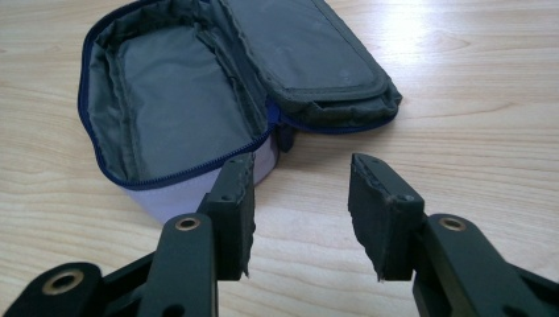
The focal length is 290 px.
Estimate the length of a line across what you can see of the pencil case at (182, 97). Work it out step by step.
Actual size ≈ 20.9 cm
Edge pixels: (91, 139), (344, 24)
Size in pixels = √((344 − 91)² + (139 − 24)²) = 278 px
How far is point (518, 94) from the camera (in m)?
0.191
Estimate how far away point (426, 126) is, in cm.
19.1
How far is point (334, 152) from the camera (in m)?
0.193
